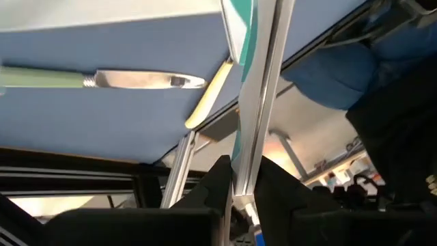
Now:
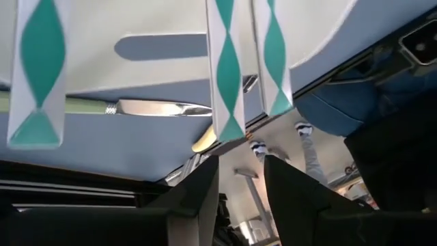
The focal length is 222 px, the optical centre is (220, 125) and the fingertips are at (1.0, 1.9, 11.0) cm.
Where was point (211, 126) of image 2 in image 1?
[202, 100]
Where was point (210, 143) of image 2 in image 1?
[203, 119]
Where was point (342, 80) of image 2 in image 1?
[338, 42]
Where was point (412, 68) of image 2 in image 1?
[413, 20]
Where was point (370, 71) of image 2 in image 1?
[367, 28]
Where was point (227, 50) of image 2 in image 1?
out of view
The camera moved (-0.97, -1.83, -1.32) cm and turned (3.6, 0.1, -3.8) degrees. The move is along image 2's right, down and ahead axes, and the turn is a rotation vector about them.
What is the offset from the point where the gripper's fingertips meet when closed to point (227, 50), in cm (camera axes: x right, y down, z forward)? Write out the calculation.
Match in image 1: out of view, so can't triangulate
Estimated depth ~ 9.6 cm
Right of the camera = (x - centre x) * depth / focal length = (227 - 220) * 9.6 / 222 = 0.3 cm
Down from the camera = (y - centre y) * depth / focal length = (50 - 125) * 9.6 / 222 = -3.2 cm
From the fingertips = (right, down, depth) - fingertips = (0.3, -3.2, 9.6) - (1.0, 1.9, 11.0) = (-0.7, -5.1, -1.4) cm
Between the fingers? no
